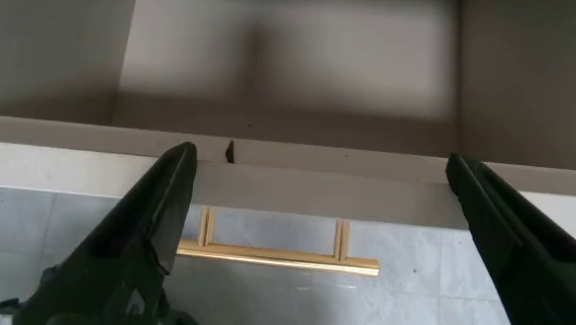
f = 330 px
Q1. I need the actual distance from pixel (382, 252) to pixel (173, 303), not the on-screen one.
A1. approx. 41.6 centimeters

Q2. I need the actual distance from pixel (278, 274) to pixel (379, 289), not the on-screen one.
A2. approx. 19.7 centimeters

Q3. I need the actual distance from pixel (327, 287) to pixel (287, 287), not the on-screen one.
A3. approx. 7.8 centimeters

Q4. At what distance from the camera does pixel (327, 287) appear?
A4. approx. 62.9 centimeters

